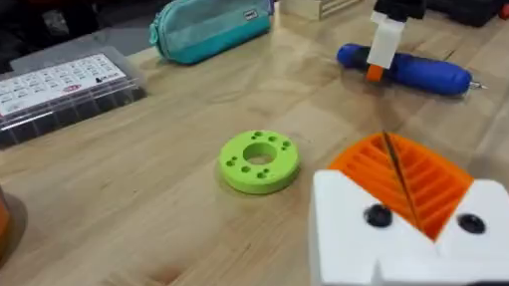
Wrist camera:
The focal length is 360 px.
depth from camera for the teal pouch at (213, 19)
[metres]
0.630
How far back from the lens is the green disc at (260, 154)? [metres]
0.428
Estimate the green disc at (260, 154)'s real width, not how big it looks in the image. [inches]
3.4
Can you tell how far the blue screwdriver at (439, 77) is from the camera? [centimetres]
52.6
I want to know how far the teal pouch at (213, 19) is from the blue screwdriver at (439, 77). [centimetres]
38.4
